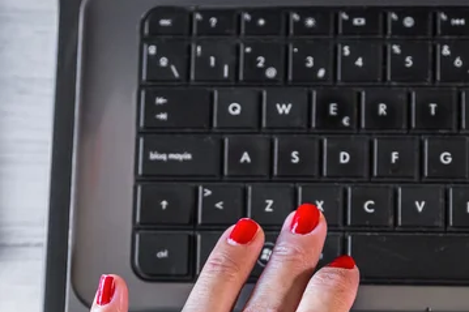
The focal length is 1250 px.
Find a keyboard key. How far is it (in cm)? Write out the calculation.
Position in the image: (179, 156)
Edges: (140, 156), (220, 157)
Size in pixels = sqrt((220 - 140)^2 + (157 - 156)^2) = 80 px
Real size: about 3.0 cm
Distance = focal length * real size / size in pixels = 1250 * 3.0 / 80 = 46.9 cm
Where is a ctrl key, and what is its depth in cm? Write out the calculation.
Position in the image: (162, 255)
Edges: (135, 249), (188, 259)
Size in pixels = sqrt((188 - 135)^2 + (259 - 249)^2) = 54 px
Real size: about 2.0 cm
Distance = focal length * real size / size in pixels = 1250 * 2.0 / 54 = 46.3 cm
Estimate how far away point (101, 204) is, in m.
0.48
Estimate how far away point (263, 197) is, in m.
0.47
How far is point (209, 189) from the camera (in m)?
0.47
